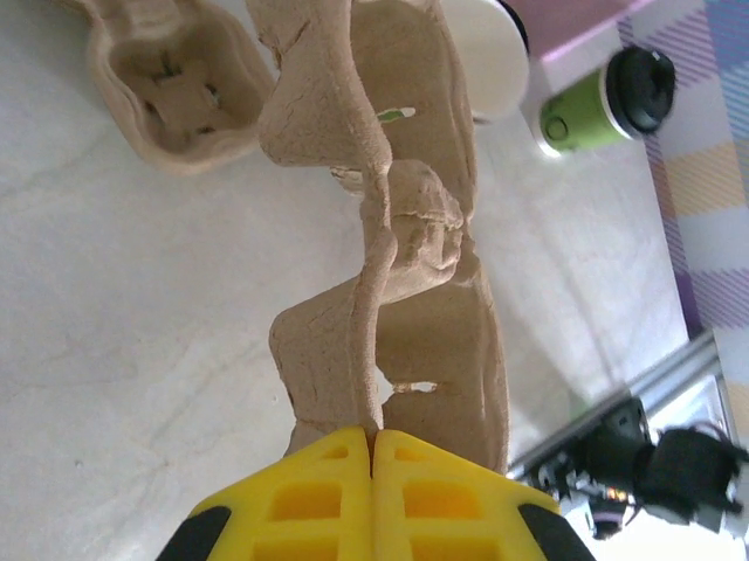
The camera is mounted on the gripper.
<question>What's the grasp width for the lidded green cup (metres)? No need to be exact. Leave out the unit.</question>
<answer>0.08</answer>
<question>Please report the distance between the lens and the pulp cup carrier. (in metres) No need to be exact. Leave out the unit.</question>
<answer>0.10</answer>
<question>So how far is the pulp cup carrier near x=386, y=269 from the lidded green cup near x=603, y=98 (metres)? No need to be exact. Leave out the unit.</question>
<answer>0.44</answer>
